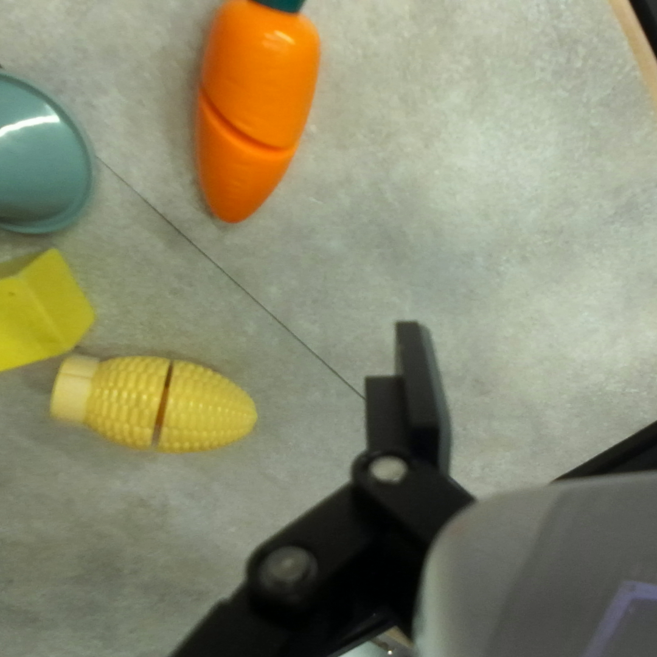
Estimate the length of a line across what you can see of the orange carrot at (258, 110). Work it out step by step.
Actual size ≈ 3.3 cm
Opposite edges: (197, 104), (308, 115)
Size in the image = √((308 - 197)² + (115 - 104)²) = 112 px
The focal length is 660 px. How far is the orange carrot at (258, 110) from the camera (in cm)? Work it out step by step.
Distance from the camera = focal length · actual size / size in the image = 660 · 3.3 / 112 = 19.4 cm
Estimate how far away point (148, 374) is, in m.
0.250
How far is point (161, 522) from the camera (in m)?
0.331
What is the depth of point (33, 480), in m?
0.304
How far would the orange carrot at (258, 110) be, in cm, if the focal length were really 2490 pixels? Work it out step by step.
Distance from the camera = focal length · actual size / size in the image = 2490 · 3.3 / 112 = 73.4 cm
